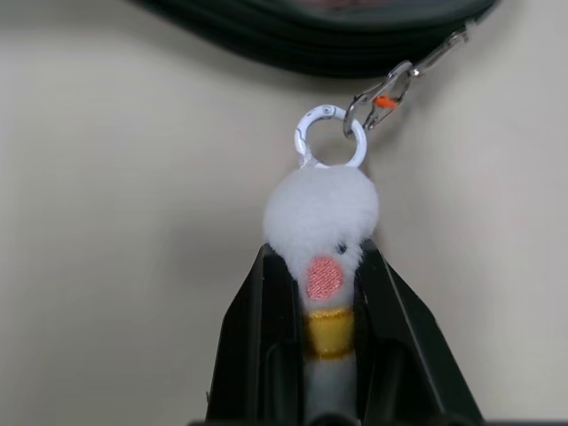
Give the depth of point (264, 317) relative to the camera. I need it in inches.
2.4 in
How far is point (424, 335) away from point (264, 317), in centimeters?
2.8 cm
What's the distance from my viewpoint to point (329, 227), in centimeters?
7.4 cm
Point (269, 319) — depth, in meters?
0.061 m
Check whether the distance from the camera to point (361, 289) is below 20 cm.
yep
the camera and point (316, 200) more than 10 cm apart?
nope
